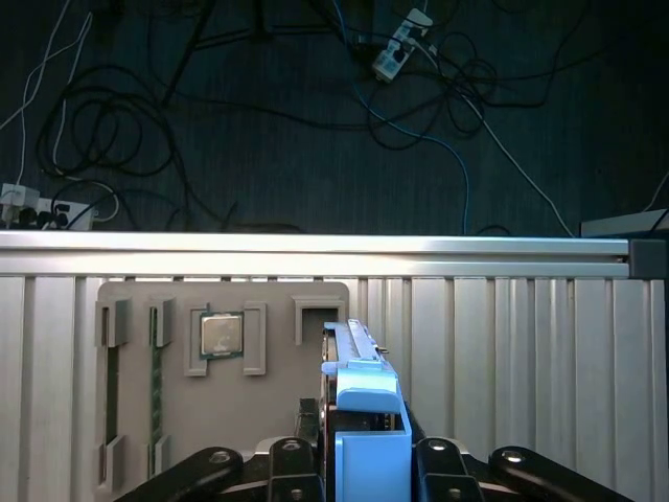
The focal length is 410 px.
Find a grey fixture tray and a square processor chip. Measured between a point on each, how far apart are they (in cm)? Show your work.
Grey fixture tray: pixel (281, 402), depth ≈ 34.8 cm
Square processor chip: pixel (221, 337), depth ≈ 33.8 cm
Gap in the image plane ≈ 7.4 cm
Depth gap = 34.8 - 33.8 = 1.0 cm
Straight-line distance = sqrt(gap in the image plane^2 + depth gap^2) = sqrt(7.4^2 + 1.0^2) = 7.5 cm
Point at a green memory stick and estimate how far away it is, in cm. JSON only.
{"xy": [158, 387], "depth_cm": 33.2}
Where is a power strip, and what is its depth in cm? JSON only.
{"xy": [397, 53], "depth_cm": 122.5}
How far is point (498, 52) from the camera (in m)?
1.268
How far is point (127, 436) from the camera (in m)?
0.334
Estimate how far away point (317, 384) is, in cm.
35.2
